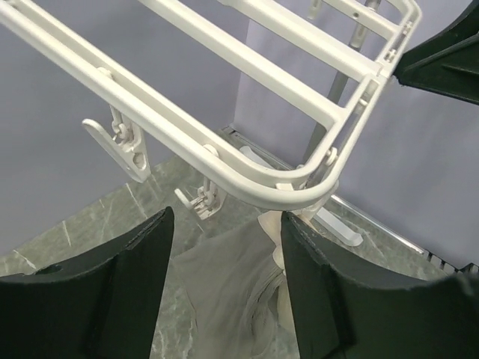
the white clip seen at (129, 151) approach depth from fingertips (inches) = 2
